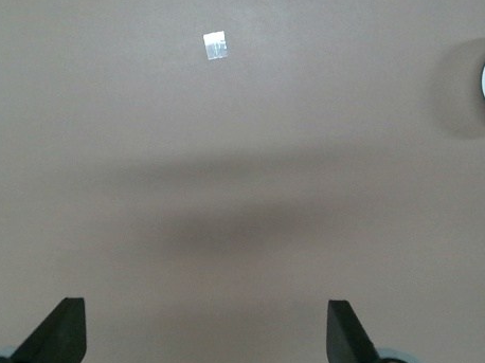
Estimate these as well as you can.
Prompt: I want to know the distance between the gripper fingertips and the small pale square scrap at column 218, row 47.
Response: Approx. 37.0 centimetres

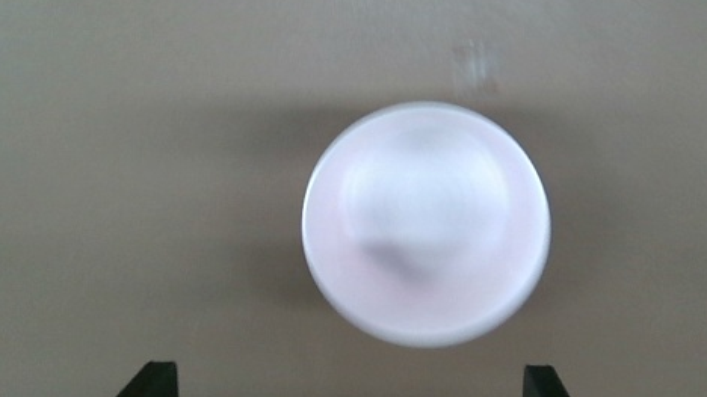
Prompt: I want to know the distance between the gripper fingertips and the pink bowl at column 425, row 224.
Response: Approx. 16.7 centimetres

